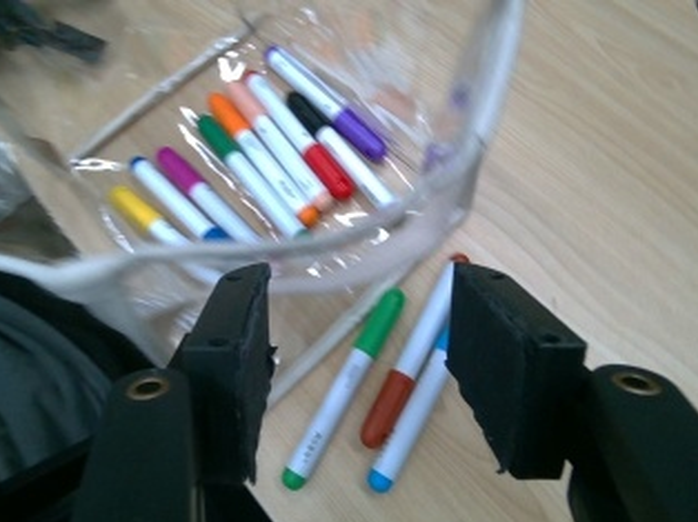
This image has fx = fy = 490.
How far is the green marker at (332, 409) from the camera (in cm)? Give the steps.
Actual span ~ 13.4 cm
Edges: (288, 488), (399, 290)
Apparent span = sqrt((399 - 288)**2 + (488 - 290)**2) = 227 px
Distance from the camera = focal length * actual span / apparent span = 490 * 13.4 / 227 = 28.9 cm
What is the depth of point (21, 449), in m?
0.30
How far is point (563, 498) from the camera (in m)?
0.27
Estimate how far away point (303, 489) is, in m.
0.28
